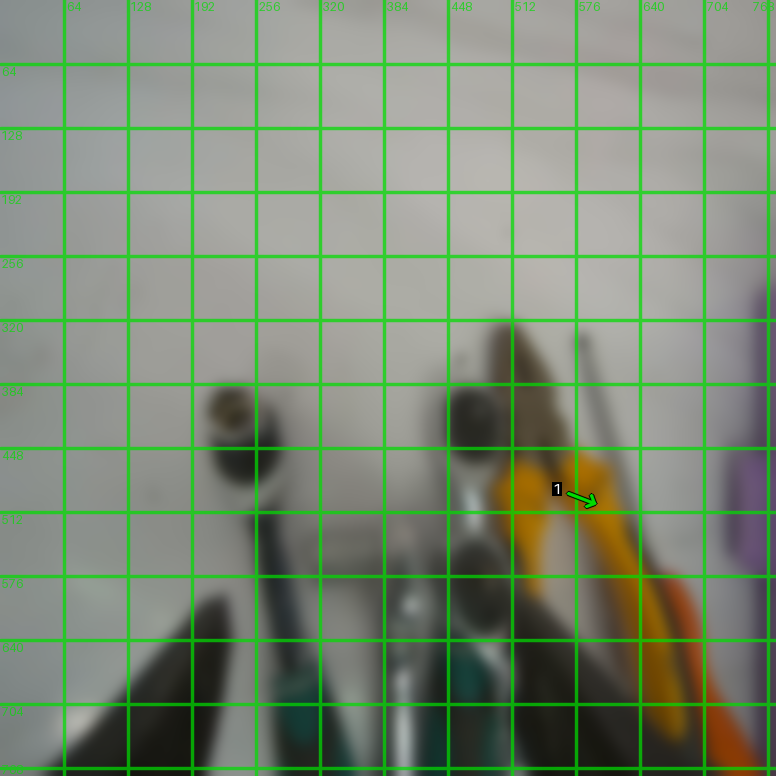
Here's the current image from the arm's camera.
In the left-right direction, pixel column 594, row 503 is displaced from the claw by 0.09 m to the right.
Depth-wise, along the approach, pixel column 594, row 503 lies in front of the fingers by 0.06 m.
